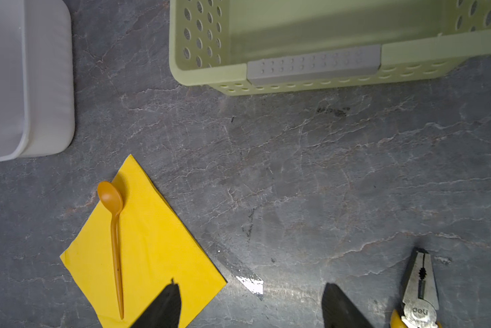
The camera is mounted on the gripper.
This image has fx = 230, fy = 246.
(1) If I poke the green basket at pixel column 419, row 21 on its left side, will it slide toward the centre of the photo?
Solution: no
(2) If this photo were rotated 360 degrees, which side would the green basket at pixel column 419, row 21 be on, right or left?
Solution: right
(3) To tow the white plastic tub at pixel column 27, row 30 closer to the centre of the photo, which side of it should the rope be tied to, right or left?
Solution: right
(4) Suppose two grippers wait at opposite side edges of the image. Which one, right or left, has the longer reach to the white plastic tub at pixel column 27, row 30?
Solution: right
